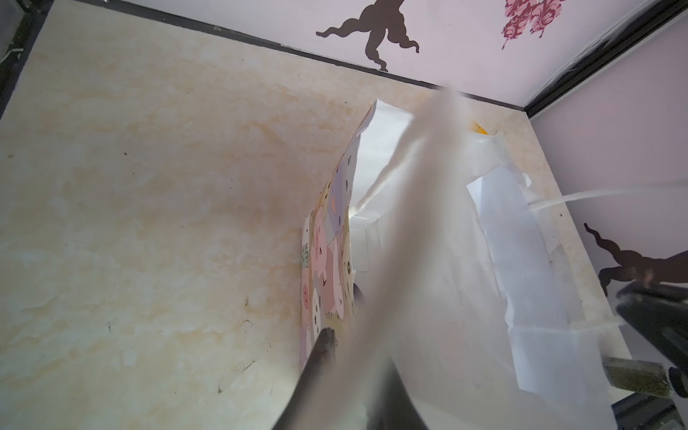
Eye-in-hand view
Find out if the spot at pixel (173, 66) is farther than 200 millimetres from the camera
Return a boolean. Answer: True
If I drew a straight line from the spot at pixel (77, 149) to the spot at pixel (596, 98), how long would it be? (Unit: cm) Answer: 111.5 centimetres.
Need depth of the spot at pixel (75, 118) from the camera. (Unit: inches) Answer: 12.7 inches.
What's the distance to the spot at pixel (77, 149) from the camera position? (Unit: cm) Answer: 31.1 centimetres.
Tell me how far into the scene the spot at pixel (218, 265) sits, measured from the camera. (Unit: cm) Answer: 32.3 centimetres.
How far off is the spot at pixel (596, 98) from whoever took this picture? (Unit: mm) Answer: 658 millimetres.
